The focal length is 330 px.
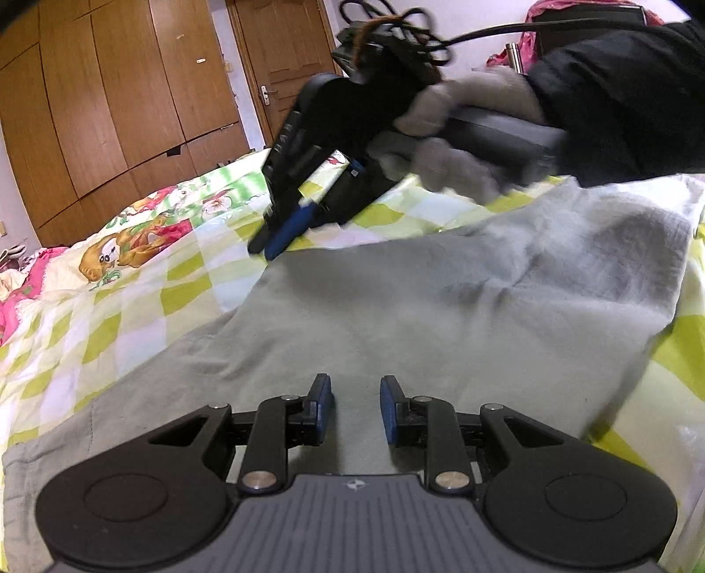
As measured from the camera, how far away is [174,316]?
253mm

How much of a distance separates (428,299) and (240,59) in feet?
9.565

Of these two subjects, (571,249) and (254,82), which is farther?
(254,82)

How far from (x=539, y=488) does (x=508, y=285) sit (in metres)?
0.159

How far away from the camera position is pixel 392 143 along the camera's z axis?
17.7cm

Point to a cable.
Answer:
(528, 26)

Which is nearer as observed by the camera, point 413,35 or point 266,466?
point 266,466

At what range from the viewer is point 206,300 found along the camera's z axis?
264mm

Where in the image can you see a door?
(282, 57)

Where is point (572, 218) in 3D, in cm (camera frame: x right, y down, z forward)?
(20.0, -8.0, 24.8)

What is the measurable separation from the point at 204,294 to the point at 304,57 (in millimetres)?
3011

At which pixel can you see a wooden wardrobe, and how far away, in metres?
[110, 110], 1.340 metres

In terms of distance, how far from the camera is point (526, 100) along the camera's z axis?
13.3cm

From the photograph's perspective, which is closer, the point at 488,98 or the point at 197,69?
the point at 488,98

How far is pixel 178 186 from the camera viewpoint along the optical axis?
0.911 metres

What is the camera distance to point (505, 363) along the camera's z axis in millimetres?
142

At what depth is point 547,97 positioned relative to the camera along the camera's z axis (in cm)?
13.3

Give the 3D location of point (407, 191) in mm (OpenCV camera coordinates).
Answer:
(64, -139, 385)

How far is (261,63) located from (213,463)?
3.039 m

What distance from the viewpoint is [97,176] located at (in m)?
1.474
